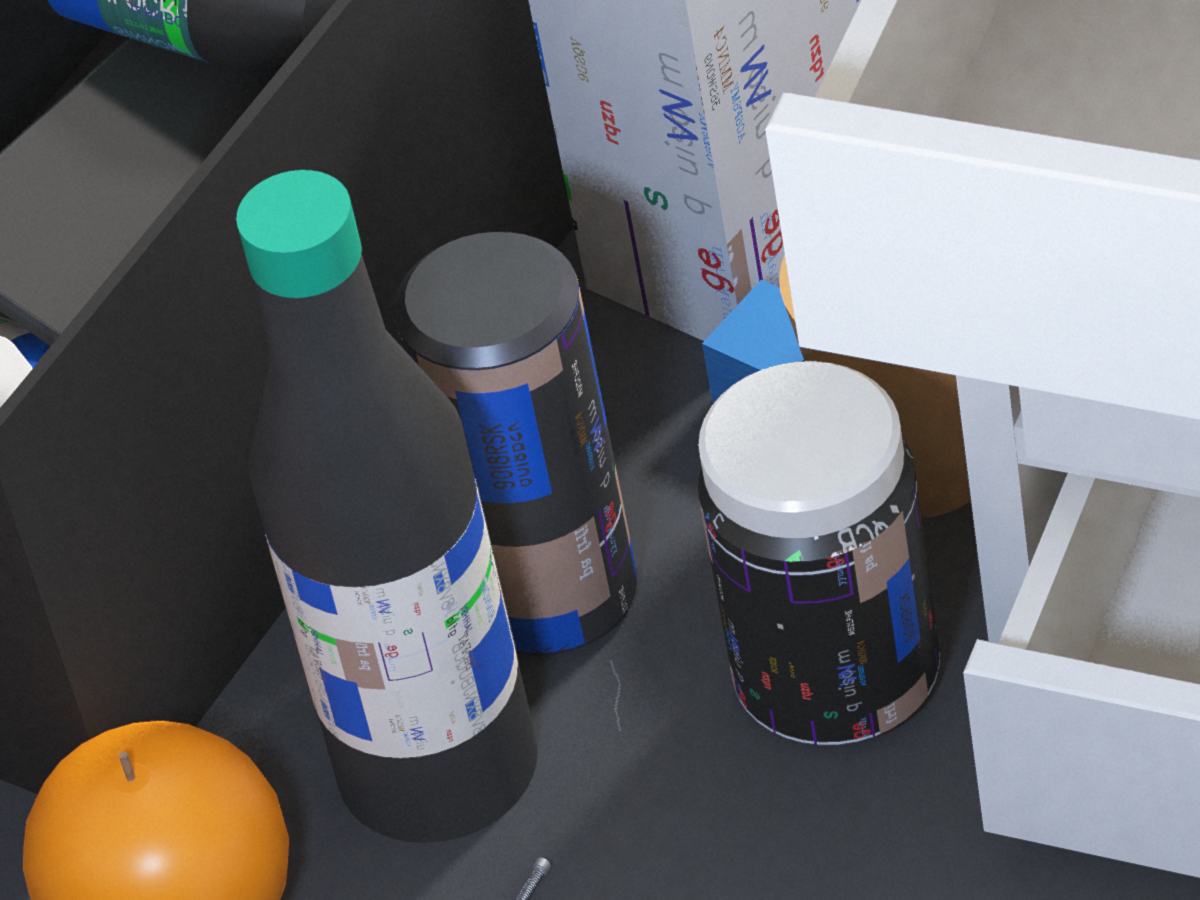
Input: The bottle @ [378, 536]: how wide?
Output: Roughly 0.06 m.
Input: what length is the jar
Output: 0.12 m, roughly.
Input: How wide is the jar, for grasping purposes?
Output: 0.06 m
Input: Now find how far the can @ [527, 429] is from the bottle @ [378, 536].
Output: Roughly 0.08 m in a straight line.
